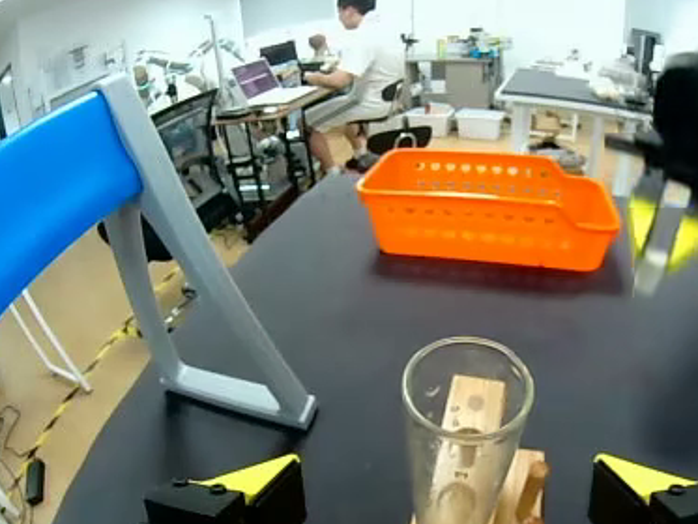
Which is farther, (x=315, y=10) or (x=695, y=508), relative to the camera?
(x=315, y=10)

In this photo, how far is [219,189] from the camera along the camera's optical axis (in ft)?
5.055

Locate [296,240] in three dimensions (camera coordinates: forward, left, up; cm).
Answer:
(54.6, 7.3, 3.0)

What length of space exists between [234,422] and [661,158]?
40.1 centimetres

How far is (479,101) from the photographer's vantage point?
3426 millimetres

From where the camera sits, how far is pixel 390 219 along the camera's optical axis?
1.459ft

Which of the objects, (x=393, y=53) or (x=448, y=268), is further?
(x=393, y=53)

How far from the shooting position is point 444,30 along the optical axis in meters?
4.250

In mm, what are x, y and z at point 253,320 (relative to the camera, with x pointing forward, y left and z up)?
(259, 65, -37)

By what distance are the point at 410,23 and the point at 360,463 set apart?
5352mm

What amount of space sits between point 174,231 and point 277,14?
20.398 feet

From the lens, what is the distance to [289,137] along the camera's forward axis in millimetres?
2646

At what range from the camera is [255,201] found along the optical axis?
91.55 inches

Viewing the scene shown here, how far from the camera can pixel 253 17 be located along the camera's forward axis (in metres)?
5.247

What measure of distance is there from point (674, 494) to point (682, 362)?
314 millimetres

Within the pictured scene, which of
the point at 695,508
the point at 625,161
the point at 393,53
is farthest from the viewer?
the point at 393,53

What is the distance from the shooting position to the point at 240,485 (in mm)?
79
